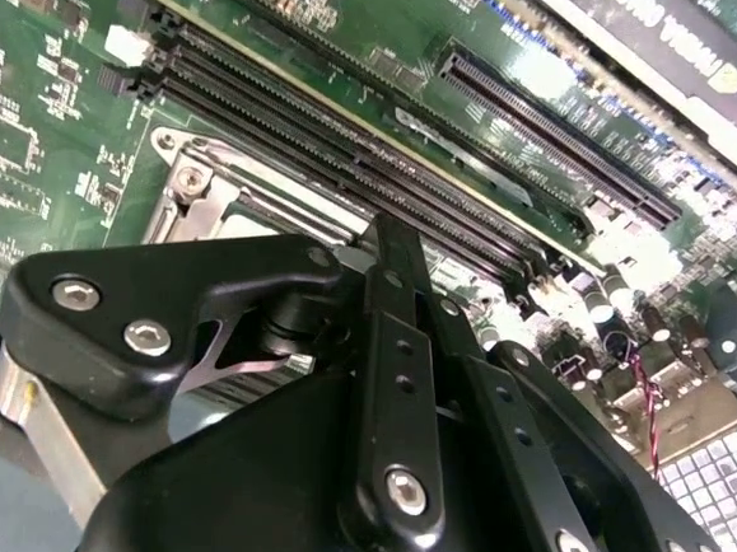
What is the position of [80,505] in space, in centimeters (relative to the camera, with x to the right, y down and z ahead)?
(-3.8, 3.1, 6.5)

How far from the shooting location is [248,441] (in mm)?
67

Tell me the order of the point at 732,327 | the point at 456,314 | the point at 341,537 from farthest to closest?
1. the point at 732,327
2. the point at 456,314
3. the point at 341,537

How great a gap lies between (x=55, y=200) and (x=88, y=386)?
13.3 cm

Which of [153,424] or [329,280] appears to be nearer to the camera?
[153,424]

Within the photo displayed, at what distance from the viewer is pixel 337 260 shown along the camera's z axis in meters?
0.116

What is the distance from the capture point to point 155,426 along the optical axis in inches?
2.83

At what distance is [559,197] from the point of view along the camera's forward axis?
16.6cm

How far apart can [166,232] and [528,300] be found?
127 mm

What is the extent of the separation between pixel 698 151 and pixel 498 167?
0.238ft

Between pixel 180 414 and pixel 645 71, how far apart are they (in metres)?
0.221

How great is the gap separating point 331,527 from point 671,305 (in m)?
0.177

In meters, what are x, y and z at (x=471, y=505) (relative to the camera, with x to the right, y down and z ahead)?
(0.015, 0.034, 0.074)

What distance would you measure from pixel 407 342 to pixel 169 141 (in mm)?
109

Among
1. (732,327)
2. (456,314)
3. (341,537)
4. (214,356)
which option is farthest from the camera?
(732,327)

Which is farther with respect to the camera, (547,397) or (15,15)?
(15,15)

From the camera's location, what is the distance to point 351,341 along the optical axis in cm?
10.1

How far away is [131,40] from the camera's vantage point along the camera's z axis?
123 millimetres

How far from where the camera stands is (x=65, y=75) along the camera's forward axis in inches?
5.72

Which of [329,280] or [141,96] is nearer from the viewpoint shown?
[329,280]

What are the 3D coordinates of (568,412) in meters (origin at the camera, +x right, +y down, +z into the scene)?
(0.041, 0.028, 0.104)

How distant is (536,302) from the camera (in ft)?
0.566

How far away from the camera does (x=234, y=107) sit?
150mm
